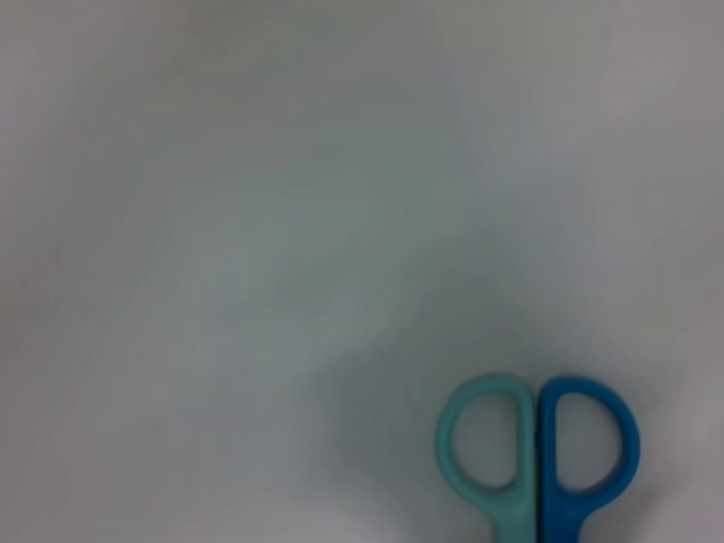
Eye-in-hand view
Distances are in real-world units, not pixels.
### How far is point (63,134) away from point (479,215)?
12.0 centimetres.

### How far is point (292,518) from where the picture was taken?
18.8 centimetres.

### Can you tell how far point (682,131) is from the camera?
18.5 centimetres.

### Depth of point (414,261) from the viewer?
18.9 centimetres.

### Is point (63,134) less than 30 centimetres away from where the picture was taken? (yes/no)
Yes.

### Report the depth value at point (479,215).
18.8 centimetres.

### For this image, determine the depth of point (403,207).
19.0 centimetres.

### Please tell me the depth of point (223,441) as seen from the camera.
19.0 centimetres.

